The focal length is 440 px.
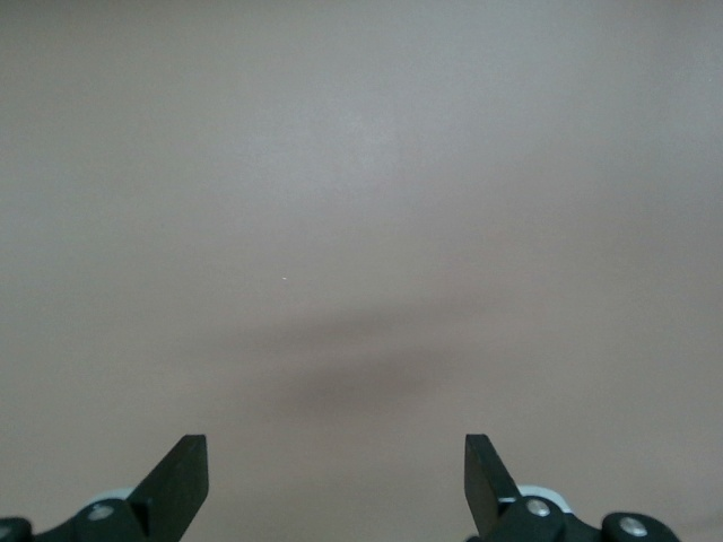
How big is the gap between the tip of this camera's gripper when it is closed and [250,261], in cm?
43.7

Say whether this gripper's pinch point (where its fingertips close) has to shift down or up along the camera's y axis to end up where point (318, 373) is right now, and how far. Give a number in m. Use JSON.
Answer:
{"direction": "down", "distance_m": 0.070}

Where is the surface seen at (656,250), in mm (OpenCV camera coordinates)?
(396, -35, 589)

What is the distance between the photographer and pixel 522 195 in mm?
571

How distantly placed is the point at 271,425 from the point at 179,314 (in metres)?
0.197

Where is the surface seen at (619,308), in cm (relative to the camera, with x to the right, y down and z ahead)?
(35.1, 4.5, 59.9)

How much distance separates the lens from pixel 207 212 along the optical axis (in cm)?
55.9

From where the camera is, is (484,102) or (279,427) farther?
(279,427)

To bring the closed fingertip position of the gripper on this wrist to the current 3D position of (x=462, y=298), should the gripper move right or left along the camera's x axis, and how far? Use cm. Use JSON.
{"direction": "right", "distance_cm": 14.1}

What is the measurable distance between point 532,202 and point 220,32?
445 millimetres

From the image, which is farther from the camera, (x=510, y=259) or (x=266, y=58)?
(x=510, y=259)

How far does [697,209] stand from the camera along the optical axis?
582 millimetres

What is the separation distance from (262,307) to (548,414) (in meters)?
0.427

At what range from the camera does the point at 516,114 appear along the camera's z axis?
1.823 feet

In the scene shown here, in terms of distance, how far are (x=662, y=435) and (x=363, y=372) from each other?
44.7 centimetres

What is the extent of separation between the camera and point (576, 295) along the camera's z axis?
1.947 ft

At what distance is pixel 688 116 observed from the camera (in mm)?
564

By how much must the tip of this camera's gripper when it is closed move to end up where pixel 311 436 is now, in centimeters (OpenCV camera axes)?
(-6.5, 16.2, 44.5)

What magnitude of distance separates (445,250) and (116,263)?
1.406ft

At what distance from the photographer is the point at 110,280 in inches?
22.32

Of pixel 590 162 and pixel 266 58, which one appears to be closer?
pixel 266 58

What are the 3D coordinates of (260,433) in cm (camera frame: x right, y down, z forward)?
(-14.5, 21.8, 60.6)

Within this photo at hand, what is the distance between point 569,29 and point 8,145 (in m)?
0.713

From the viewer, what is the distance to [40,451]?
1.959 ft

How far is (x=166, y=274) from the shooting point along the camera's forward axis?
22.39 inches
